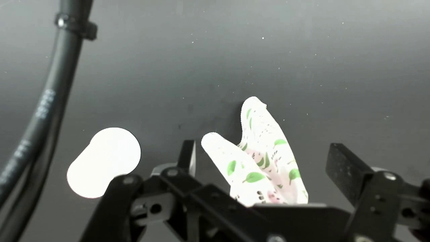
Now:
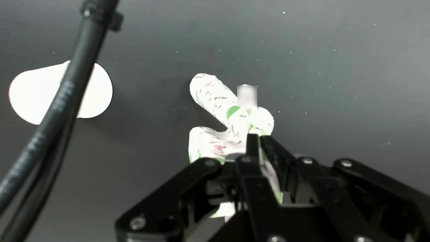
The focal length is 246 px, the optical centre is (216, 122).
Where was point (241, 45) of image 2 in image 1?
[235, 75]
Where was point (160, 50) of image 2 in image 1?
[169, 101]
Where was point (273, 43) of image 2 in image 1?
[262, 65]
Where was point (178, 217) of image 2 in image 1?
on the gripper
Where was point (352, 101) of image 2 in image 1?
[344, 91]
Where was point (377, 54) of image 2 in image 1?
[354, 46]
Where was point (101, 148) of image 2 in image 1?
hidden
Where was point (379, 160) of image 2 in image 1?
[385, 134]
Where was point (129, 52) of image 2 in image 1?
[145, 111]
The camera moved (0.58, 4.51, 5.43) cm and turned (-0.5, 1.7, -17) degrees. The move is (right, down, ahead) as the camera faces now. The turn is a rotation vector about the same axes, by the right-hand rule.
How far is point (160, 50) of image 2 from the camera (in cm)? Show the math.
In image 1: (169, 101)
Lens distortion: small
Without the rotation = (169, 101) rotated by (0.5, -1.7, 17) degrees = (170, 85)
Shift in y = 85 - 50 = 35 px
Pixels from centre = 85 - 122 = -37 px
Depth = (focal length × move down - pixels from centre × move ahead) / shift = (246 × 4.51 - (-37) × 5.43) / 35 = (1109.46 - (-200.91)) / 35 = 1310.37 / 35 = 37.4 cm
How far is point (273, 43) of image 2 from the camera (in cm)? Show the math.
In image 1: (262, 65)
Lens distortion: small
Without the rotation = (262, 65) rotated by (0.5, -1.7, 17) degrees = (270, 78)
Shift in y = 78 - 43 = 35 px
Pixels from centre = 78 - 122 = -44 px
Depth = (focal length × move down - pixels from centre × move ahead) / shift = (246 × 4.51 - (-44) × 5.43) / 35 = (1109.46 - (-238.92)) / 35 = 1348.38 / 35 = 38.5 cm
